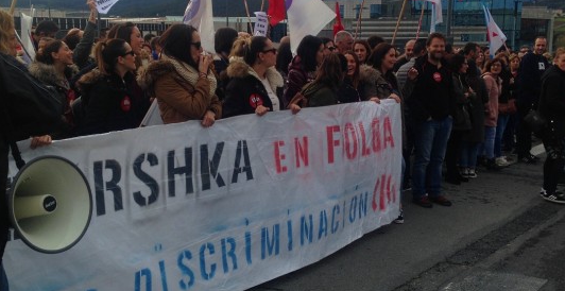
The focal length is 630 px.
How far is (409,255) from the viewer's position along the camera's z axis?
5246 mm

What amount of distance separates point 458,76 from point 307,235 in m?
3.99

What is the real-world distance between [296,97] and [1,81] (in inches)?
134

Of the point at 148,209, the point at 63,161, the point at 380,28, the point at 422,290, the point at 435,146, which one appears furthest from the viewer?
the point at 380,28

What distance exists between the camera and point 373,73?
251 inches

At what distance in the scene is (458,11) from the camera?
50.6m

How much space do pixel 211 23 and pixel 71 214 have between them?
4.34 metres

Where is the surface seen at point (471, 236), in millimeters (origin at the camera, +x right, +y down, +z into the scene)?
(1729, 832, 5799)

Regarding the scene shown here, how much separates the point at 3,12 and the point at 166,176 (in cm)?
157

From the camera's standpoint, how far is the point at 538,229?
19.8ft

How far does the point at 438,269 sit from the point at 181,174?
7.34 feet

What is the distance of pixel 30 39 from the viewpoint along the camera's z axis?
7.16 metres

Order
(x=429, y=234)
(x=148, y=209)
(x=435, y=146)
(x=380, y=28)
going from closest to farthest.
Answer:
(x=148, y=209) → (x=429, y=234) → (x=435, y=146) → (x=380, y=28)

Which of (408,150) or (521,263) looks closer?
(521,263)

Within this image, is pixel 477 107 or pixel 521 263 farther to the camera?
pixel 477 107

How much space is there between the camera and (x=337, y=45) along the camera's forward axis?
784 cm

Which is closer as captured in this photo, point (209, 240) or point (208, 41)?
point (209, 240)

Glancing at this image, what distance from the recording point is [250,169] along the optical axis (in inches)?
174

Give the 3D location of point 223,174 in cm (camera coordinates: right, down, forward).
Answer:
(-39, 19, 419)

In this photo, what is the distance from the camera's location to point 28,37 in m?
7.11

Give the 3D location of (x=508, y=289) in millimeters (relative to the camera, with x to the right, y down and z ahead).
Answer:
(1591, 1014, 4465)

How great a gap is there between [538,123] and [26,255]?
564 cm

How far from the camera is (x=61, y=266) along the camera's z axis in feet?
10.7
